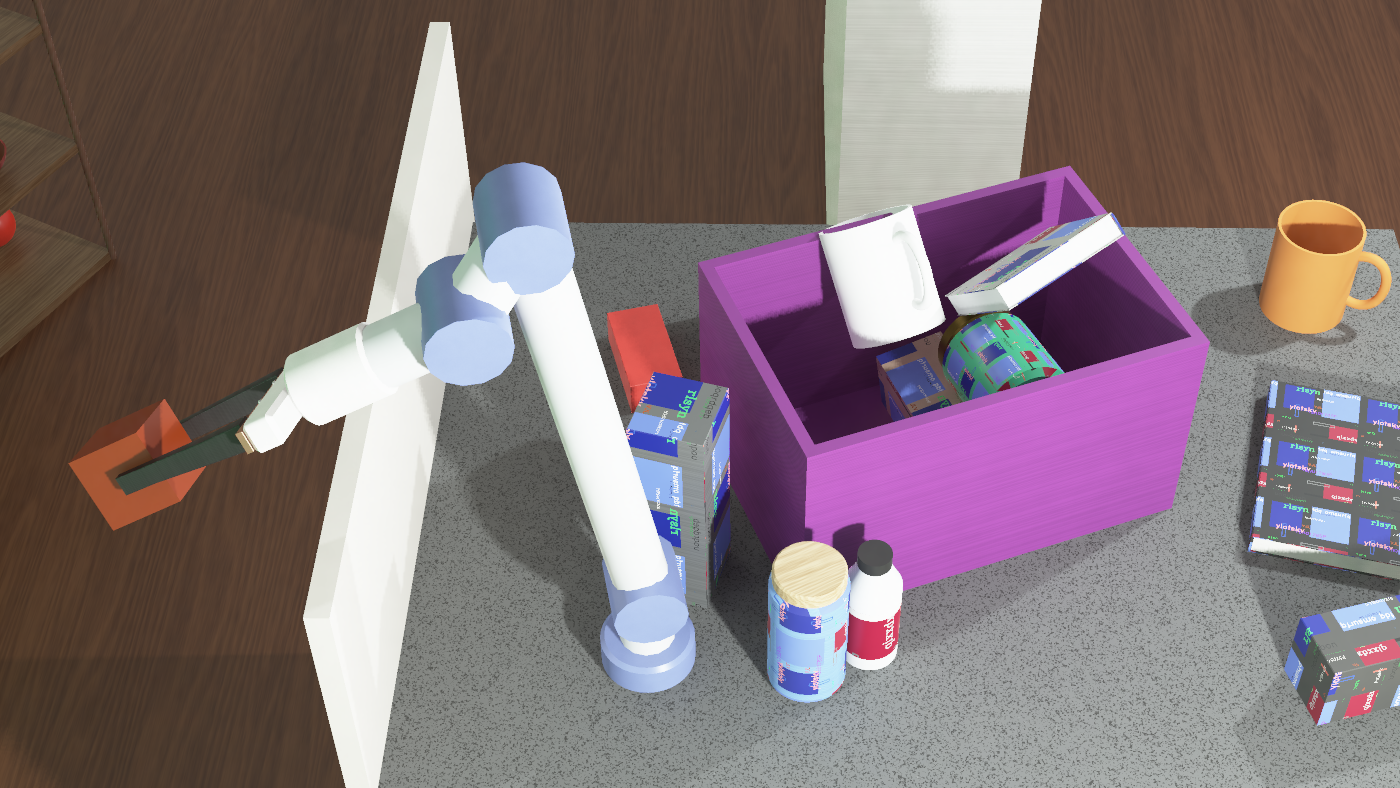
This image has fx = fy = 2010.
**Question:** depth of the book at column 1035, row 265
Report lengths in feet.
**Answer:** 5.6

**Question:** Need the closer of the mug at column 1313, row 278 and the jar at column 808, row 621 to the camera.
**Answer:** jar

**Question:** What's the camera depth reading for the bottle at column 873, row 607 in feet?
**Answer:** 5.6

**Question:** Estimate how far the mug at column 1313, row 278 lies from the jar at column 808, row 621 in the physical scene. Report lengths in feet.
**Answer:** 2.3

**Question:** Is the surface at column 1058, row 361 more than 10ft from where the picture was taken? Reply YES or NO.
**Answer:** NO

